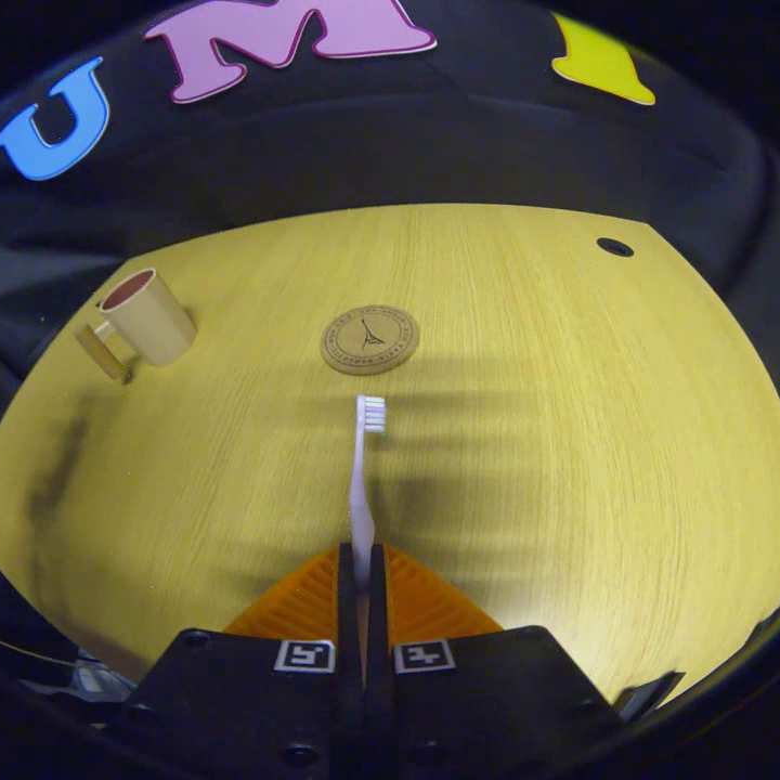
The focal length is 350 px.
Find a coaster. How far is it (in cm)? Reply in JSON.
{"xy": [369, 339], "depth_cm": 33.0}
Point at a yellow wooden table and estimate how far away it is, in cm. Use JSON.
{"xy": [574, 433], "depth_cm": 23.0}
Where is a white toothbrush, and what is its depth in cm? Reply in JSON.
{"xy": [362, 523], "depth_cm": 14.8}
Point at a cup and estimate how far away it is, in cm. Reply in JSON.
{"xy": [147, 316], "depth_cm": 31.4}
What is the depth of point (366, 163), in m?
0.410
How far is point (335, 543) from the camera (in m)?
0.226
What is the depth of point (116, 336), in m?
0.452
